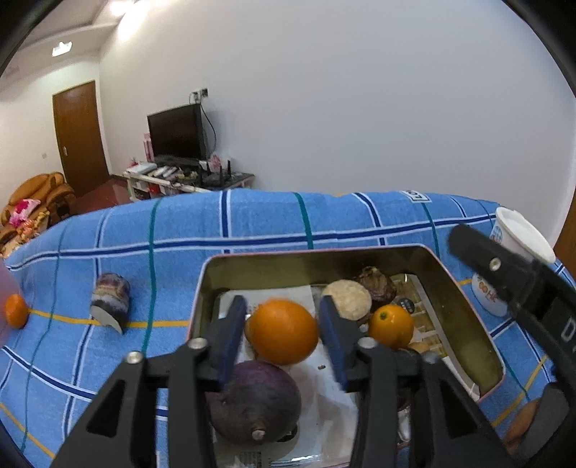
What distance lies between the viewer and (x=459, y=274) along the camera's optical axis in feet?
0.67

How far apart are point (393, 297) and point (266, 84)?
1.34m

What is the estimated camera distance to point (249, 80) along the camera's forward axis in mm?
1076

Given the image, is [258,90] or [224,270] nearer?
[224,270]

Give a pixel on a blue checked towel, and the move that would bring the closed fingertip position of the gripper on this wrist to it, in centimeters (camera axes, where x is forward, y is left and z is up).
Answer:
(252, 223), offset (7.5, 2.7, 5.7)

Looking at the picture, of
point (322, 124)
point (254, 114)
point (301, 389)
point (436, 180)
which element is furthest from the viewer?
point (254, 114)

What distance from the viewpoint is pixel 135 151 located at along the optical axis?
7.234 feet

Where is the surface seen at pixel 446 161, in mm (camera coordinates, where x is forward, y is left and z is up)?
(773, -787, 406)

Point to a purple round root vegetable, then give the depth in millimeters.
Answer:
(257, 399), 82 millimeters

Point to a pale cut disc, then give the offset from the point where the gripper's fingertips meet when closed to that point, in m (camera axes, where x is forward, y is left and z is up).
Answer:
(347, 299), offset (0.014, -0.046, -0.002)

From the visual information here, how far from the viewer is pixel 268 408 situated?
3.13 inches

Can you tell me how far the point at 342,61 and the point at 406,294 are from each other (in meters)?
1.15

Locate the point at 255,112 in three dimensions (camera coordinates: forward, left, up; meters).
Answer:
(1.190, 0.164, 0.839)

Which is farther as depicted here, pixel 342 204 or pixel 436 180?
pixel 436 180

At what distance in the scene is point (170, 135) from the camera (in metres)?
1.49

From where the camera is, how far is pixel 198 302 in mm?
133

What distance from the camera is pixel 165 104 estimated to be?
60.11 inches

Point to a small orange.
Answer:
[16, 310]

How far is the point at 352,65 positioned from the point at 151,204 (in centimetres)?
112.0

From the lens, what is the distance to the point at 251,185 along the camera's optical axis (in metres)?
1.49

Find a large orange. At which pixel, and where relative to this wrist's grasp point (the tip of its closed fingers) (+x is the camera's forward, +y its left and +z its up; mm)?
[282,332], offset (-40, -1, -3)

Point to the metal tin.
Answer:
(464, 306)

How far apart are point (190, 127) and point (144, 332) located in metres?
1.61
